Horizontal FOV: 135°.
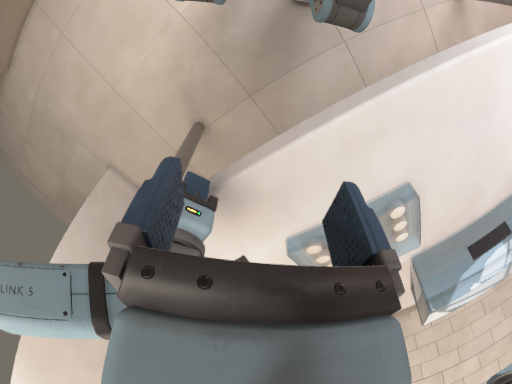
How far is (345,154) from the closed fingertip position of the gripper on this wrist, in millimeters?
206

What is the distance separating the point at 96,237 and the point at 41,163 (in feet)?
3.717

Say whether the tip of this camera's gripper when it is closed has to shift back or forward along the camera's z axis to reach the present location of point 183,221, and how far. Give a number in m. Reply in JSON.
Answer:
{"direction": "forward", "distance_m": 0.081}

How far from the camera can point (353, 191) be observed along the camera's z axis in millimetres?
116

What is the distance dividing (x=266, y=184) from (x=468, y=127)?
374 mm

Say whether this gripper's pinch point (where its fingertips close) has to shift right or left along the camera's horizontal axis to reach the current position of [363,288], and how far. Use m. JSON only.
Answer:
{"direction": "right", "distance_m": 0.035}

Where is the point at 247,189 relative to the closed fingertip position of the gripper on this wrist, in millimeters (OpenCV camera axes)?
(-16, -5, 201)

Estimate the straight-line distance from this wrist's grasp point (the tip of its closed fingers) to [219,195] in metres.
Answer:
0.219

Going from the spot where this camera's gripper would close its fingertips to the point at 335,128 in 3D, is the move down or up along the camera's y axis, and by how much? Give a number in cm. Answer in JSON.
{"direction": "up", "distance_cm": 8.3}

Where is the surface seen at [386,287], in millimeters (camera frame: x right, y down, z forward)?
(48, 35, 64)

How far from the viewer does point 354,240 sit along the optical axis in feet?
0.336

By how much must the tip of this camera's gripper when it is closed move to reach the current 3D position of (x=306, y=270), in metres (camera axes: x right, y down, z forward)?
(0.014, 0.025, -0.064)

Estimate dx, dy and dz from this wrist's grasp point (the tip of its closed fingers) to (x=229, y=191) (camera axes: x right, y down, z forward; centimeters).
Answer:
(-4.4, -0.2, 20.5)

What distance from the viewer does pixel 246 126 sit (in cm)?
112.9

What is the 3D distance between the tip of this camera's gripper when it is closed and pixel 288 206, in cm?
23.2

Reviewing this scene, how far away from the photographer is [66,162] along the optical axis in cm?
125.3

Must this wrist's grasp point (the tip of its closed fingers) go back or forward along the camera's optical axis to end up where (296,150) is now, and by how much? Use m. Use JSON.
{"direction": "forward", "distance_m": 0.154}

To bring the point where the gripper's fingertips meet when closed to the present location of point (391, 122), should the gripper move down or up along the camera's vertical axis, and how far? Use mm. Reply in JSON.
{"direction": "up", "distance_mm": 96}

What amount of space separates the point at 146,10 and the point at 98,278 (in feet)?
3.758

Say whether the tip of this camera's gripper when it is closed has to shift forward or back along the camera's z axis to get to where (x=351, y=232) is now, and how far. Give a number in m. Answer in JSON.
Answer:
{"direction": "back", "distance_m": 0.026}
